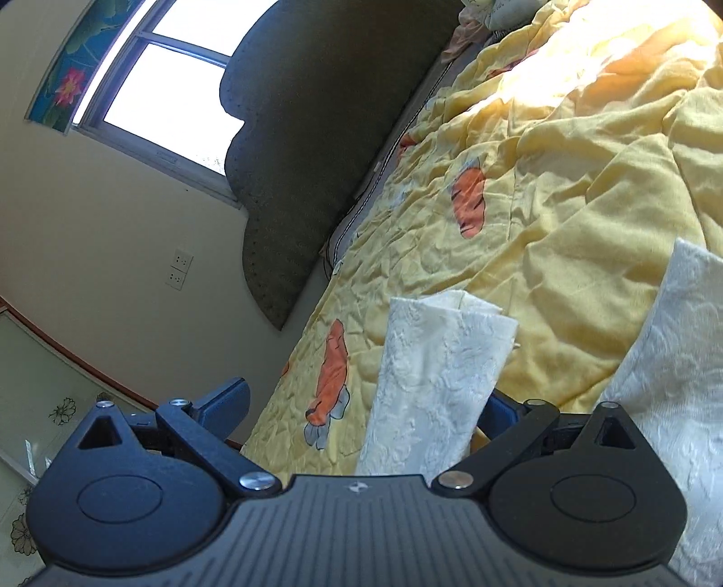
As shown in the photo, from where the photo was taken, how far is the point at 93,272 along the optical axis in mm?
1269

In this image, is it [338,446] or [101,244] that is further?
[101,244]

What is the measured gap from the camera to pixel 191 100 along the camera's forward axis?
3.924 ft

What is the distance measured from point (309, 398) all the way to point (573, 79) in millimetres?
462

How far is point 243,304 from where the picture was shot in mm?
1415

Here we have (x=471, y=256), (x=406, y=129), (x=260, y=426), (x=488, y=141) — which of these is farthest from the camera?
(x=406, y=129)

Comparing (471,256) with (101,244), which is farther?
(101,244)

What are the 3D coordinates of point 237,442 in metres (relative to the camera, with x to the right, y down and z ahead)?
(-0.636, 0.739, 1.617)

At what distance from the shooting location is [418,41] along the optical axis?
3.713 feet

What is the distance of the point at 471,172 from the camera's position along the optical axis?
0.277 meters

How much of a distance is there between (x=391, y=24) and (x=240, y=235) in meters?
1.147

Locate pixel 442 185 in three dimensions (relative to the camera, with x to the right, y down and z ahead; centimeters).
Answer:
(9.4, -13.0, 35.1)

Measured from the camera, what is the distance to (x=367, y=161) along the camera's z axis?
4.170ft

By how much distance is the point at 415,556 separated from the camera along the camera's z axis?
3.9 cm

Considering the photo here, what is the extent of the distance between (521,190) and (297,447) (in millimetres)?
351

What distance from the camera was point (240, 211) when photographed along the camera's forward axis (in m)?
1.316

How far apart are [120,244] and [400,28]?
1.582 m
